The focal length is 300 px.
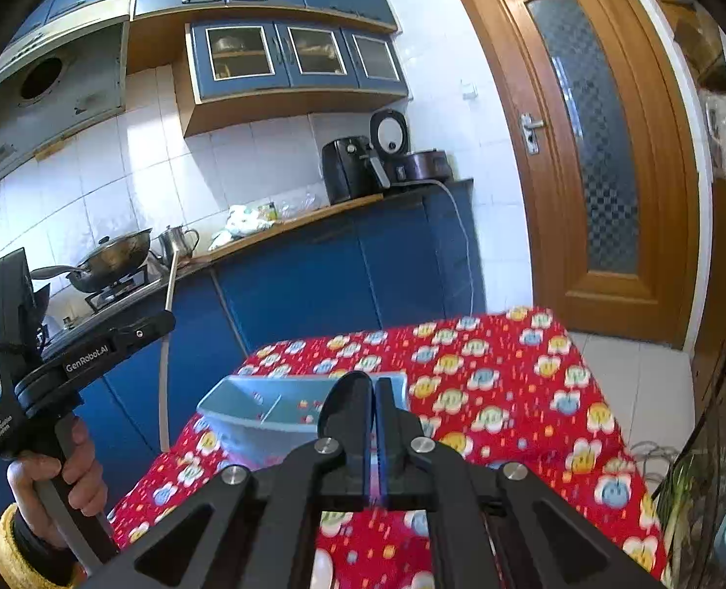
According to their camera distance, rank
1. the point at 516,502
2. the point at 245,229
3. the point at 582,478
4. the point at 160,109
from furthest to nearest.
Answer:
the point at 160,109, the point at 245,229, the point at 582,478, the point at 516,502

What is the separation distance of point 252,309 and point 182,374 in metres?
0.254

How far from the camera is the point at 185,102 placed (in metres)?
0.810

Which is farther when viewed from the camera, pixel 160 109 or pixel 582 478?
pixel 160 109

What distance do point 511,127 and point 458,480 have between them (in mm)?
1422

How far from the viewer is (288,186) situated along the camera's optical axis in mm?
1311

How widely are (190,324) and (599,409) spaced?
2.600 feet

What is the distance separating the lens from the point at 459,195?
1332 millimetres

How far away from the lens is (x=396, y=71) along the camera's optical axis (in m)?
1.268

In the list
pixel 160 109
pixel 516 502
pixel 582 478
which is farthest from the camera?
pixel 160 109

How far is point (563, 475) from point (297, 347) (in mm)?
483

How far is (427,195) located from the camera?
117.3 centimetres

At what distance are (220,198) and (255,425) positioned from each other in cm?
116.2

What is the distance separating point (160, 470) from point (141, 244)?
0.671m

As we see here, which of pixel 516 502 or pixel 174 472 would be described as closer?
pixel 516 502

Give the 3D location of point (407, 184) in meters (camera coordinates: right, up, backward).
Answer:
(0.193, 0.490, -1.261)

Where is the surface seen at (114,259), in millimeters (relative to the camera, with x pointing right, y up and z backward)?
(-686, 109, -611)

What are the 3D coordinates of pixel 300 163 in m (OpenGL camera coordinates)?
(-0.304, 0.636, -1.333)

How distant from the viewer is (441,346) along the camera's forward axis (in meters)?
0.430

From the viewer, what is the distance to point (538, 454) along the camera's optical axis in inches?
8.52

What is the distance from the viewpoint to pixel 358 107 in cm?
140.5

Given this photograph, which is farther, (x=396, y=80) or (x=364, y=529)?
(x=396, y=80)

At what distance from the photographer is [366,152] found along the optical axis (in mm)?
1158
